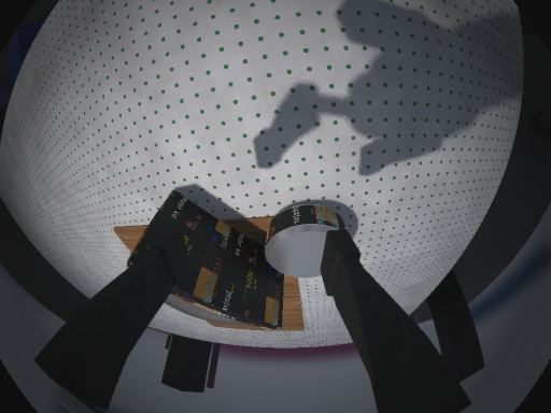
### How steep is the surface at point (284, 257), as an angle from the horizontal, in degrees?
0

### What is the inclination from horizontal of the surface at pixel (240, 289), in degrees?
90

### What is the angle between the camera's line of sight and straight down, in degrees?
40

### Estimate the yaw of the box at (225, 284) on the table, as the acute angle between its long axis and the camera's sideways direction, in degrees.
41

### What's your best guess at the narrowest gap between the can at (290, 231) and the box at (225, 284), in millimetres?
9

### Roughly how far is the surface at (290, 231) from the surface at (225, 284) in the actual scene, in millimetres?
75

